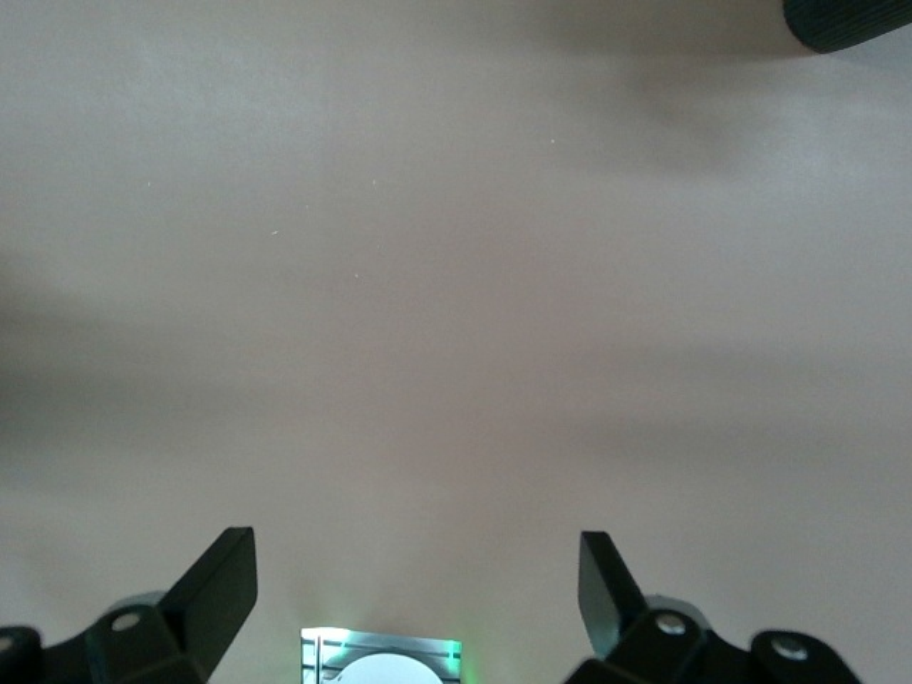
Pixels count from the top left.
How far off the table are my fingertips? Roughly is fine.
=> ~41 centimetres
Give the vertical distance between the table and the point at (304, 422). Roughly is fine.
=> ~0 centimetres
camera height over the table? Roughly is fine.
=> ~55 centimetres
